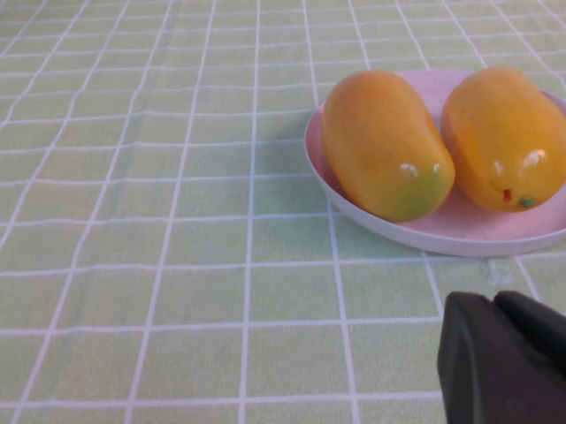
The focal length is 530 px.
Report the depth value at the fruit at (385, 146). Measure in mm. Maybe 276 mm.
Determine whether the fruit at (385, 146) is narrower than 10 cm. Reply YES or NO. YES
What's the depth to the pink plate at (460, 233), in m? 0.299 m from the camera.
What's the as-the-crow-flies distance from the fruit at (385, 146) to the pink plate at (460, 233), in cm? roughly 6.9 cm
